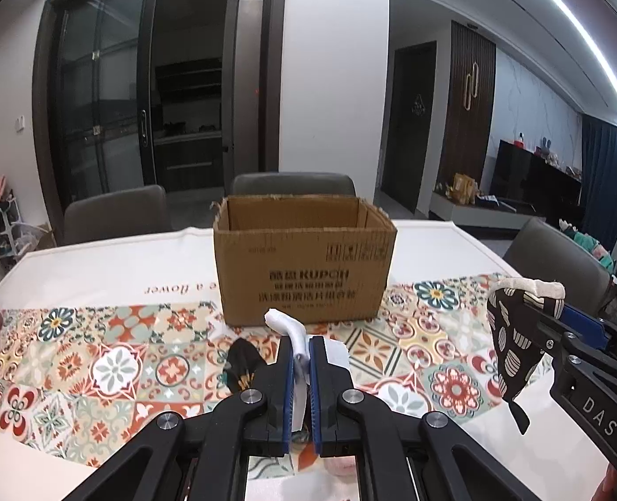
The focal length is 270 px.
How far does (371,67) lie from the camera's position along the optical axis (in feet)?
4.052

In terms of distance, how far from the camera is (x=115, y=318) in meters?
0.363

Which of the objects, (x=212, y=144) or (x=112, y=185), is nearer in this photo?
(x=112, y=185)

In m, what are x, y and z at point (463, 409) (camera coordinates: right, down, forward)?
(0.200, 0.196, 0.259)

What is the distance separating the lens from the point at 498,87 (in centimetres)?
205.7

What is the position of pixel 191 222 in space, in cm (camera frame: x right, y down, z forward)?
(-113.1, -29.3, 245.7)

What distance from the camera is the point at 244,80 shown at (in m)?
1.329

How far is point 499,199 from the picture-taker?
101.65 inches

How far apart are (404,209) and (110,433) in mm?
3343

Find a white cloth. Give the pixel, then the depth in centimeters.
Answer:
(293, 328), 12.3 centimeters

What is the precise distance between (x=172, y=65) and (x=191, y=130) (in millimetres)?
970

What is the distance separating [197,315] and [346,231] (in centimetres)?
26.1

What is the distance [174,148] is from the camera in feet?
9.523

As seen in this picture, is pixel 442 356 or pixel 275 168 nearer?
pixel 442 356

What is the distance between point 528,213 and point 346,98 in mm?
2819

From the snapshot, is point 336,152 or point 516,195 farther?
point 516,195

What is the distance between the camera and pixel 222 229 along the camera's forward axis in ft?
1.159

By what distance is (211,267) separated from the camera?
51.6 cm
